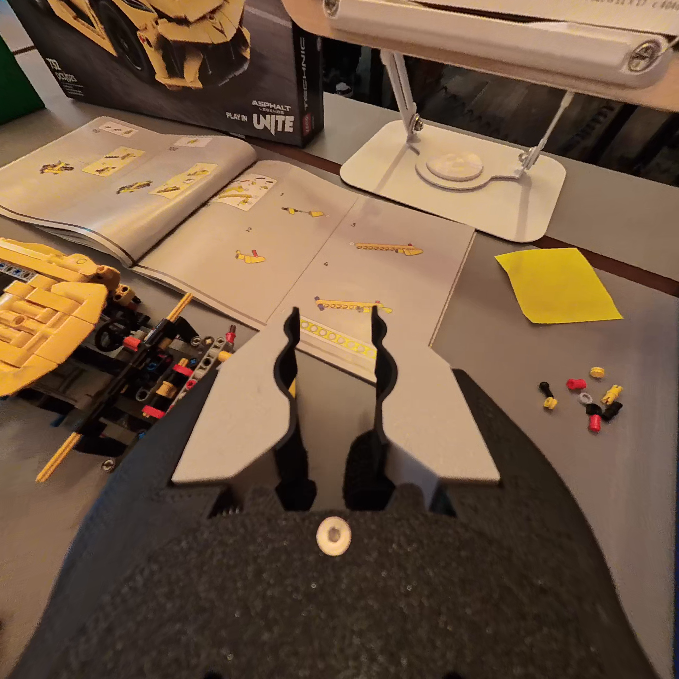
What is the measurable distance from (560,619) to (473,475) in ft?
0.08

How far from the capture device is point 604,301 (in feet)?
0.77

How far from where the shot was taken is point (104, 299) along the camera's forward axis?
0.517ft

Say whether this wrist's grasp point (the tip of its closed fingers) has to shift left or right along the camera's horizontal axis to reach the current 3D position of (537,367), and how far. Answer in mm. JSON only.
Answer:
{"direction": "right", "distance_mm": 145}

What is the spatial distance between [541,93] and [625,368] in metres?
2.76

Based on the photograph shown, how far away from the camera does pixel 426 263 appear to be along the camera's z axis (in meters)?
0.26

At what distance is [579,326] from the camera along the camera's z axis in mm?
225

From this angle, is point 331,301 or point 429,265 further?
point 429,265

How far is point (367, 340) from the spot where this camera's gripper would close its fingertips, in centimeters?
7.0

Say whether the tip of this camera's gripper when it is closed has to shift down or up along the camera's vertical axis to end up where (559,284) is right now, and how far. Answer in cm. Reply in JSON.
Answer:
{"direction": "up", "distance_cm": 3.1}

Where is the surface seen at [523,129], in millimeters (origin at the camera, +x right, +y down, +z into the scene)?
(1105, -1264, 1713)

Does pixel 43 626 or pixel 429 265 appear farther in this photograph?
pixel 429 265

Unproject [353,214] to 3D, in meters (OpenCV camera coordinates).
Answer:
(0.014, -0.127, 0.290)

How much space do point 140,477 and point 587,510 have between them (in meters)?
0.22

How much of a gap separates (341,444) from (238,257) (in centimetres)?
18.2

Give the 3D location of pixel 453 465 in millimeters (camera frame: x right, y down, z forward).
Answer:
(26, 29, 65)

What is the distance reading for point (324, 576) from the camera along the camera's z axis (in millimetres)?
45

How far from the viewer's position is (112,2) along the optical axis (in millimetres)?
303

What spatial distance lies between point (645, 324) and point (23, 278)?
461mm

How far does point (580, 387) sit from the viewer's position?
0.639ft

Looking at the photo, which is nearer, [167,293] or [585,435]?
[585,435]

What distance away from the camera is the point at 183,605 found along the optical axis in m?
0.04

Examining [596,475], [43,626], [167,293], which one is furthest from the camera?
[167,293]

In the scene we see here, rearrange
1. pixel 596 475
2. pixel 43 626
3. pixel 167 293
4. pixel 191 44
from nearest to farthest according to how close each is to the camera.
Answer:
pixel 43 626 → pixel 596 475 → pixel 167 293 → pixel 191 44

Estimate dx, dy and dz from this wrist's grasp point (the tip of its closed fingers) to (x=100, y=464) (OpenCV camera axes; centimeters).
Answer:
(-14.6, 9.2, 2.3)

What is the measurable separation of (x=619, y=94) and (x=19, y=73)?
0.65m

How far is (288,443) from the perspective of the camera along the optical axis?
0.07 meters
